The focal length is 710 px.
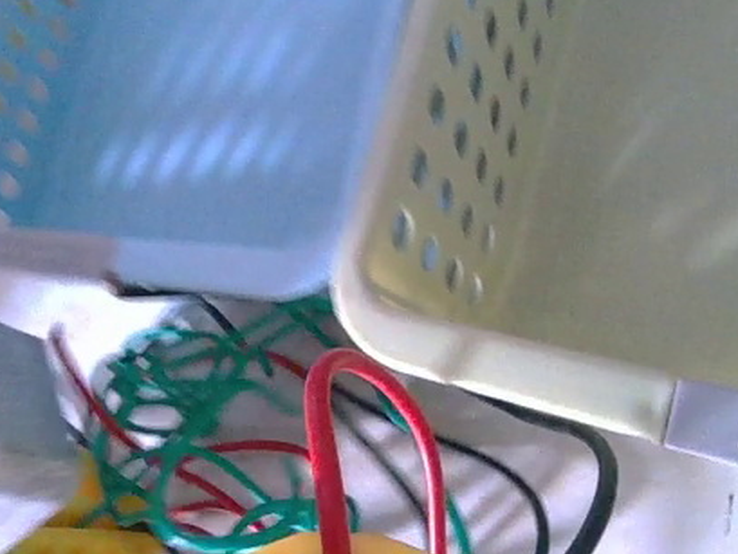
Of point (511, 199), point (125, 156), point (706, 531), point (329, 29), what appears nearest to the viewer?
point (706, 531)

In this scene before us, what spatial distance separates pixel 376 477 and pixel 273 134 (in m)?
0.131

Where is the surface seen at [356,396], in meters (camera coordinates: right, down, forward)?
(-0.004, 0.038, 0.224)

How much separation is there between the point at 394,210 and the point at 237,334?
0.119 meters

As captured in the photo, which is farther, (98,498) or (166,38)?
(166,38)

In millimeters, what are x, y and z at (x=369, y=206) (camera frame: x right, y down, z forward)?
(0, -14, 143)

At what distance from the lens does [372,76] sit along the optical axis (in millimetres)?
154

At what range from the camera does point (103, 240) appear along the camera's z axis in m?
0.173

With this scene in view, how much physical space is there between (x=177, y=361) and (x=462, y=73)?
149mm

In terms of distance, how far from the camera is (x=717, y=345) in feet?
0.605

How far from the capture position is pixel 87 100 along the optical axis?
31.4cm

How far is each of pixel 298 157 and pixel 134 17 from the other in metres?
0.124

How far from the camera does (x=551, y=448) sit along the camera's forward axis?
0.644ft

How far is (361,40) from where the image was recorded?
260 millimetres

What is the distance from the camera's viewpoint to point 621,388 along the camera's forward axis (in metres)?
0.116

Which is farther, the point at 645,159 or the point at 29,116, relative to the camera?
the point at 29,116

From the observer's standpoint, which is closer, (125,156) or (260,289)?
(260,289)

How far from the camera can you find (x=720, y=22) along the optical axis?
20.8 centimetres

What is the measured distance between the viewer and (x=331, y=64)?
263 millimetres

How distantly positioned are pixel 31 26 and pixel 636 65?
240 mm

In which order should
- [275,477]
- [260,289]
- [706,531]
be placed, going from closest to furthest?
[260,289] < [706,531] < [275,477]

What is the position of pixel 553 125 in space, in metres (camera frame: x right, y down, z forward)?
(0.055, -0.045, 0.218)

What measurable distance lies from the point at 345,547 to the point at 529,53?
0.154 metres
